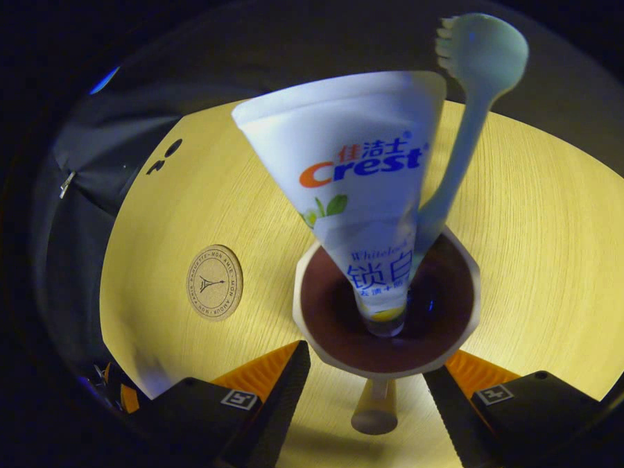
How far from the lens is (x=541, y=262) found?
0.118 m

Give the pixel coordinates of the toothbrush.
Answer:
(462, 134)

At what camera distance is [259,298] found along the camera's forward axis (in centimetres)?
20.3

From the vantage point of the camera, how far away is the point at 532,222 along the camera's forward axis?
0.435 feet

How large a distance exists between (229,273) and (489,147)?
0.326 m

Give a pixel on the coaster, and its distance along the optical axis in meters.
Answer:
(214, 282), 0.228 meters

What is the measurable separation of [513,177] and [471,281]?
7.35 inches

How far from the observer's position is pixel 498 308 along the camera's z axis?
0.125 metres

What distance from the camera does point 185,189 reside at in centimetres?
31.0

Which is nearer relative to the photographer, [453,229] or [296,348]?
[296,348]

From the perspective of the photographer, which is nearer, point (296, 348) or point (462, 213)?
point (296, 348)

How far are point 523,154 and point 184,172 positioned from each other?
0.493 m

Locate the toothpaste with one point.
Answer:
(358,190)

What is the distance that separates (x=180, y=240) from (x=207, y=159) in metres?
0.149

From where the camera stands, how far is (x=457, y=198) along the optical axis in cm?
17.0

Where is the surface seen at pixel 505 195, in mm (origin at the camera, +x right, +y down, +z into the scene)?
(181, -46, 152)

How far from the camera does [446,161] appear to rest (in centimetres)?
18.7

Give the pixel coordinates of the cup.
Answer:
(386, 304)

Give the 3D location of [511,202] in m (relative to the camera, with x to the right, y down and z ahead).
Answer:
(0.185, -0.039, 0.147)

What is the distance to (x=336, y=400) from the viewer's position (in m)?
0.145

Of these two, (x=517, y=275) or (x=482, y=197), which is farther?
(x=482, y=197)
